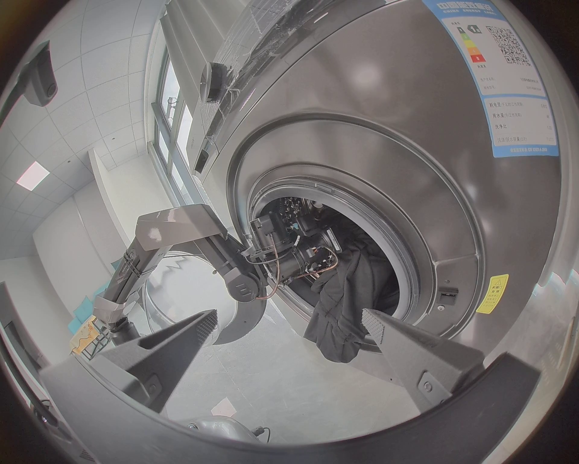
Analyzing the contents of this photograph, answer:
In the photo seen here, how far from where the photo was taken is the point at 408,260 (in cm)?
12.9

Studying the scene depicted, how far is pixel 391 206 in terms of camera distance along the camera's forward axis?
0.121 meters

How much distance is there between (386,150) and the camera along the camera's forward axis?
0.096 metres

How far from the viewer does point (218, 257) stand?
0.253 meters

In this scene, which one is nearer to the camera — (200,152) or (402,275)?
(402,275)

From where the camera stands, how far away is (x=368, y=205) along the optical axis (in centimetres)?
13.4

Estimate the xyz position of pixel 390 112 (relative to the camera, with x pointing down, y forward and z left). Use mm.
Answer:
(-79, 76, -66)

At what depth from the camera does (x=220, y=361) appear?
620 mm

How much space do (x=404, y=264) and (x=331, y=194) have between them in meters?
0.101

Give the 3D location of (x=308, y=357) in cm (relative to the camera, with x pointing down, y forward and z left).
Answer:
(49.9, 51.9, -7.5)

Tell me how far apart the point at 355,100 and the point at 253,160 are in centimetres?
15.6

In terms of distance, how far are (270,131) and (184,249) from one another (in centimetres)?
33.9

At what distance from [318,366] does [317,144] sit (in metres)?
0.677

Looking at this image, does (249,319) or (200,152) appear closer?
(200,152)

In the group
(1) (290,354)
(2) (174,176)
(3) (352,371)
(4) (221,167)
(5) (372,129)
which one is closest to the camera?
(5) (372,129)

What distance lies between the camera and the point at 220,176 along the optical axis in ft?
0.935

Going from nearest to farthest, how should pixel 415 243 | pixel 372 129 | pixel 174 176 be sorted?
pixel 372 129, pixel 415 243, pixel 174 176

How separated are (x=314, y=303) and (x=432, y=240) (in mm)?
313

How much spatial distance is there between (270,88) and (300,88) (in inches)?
1.37

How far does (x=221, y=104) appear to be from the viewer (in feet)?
0.517

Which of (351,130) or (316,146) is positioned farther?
(316,146)

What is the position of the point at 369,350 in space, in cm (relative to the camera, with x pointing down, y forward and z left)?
(26.2, 27.1, -17.6)

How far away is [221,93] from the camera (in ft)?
0.481
